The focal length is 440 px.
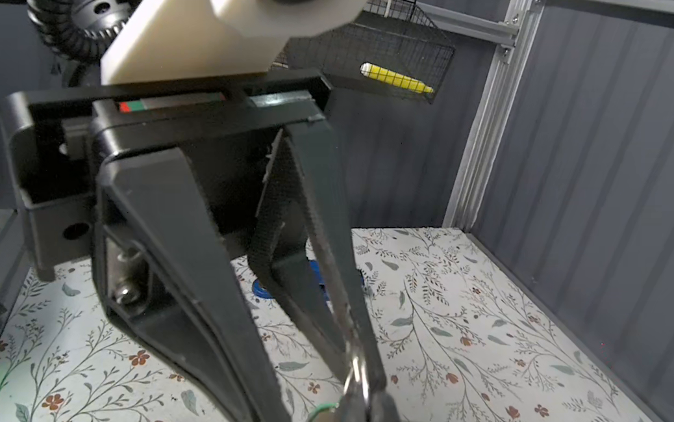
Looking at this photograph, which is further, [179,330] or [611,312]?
[611,312]

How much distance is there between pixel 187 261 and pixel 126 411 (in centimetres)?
38.9

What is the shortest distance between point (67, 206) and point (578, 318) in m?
0.74

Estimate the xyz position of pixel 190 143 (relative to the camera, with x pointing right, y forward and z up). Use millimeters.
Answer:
(-42, 129, 19)

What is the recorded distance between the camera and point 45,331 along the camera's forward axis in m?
0.49

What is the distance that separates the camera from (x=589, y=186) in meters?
0.66

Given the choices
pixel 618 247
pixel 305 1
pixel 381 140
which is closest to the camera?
pixel 305 1

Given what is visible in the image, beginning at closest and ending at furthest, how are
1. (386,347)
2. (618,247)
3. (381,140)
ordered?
(386,347) → (618,247) → (381,140)

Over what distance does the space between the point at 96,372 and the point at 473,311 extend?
483 mm

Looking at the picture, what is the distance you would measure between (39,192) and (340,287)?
0.09 m

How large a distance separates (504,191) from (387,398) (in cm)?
81.4

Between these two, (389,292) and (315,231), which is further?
(389,292)

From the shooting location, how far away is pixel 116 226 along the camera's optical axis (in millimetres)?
120

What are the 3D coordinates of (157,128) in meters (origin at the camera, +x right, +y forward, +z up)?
(-0.050, 0.125, 0.022)

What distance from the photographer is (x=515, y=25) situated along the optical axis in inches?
29.67

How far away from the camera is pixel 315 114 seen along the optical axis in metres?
0.15

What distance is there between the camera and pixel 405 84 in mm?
584

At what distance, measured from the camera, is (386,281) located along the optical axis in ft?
2.25

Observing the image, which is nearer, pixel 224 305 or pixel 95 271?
pixel 224 305

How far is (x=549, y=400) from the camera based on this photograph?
1.763 feet

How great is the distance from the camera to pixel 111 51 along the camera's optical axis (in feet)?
0.41

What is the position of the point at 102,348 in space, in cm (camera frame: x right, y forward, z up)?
(-24.2, 49.0, -13.1)

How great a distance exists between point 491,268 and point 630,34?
415mm
